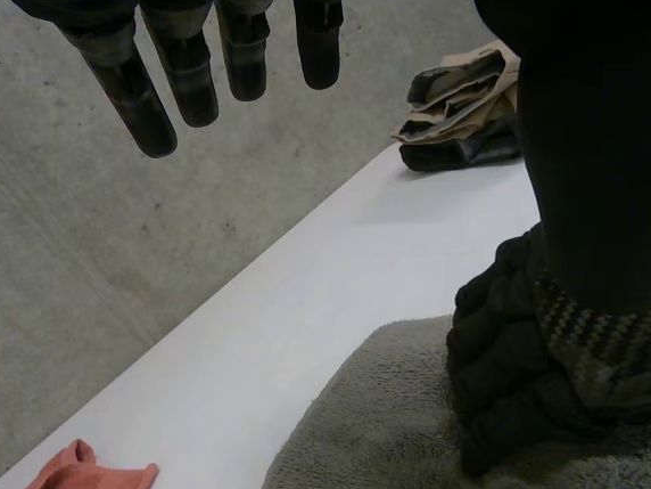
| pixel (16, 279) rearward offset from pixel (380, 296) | 0.134m |
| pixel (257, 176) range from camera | 0.803m |
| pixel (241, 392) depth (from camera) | 0.431m |
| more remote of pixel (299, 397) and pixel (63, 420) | pixel (63, 420) |
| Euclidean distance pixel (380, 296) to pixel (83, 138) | 0.484m |
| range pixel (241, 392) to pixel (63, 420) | 0.348m |
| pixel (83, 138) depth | 0.638m |
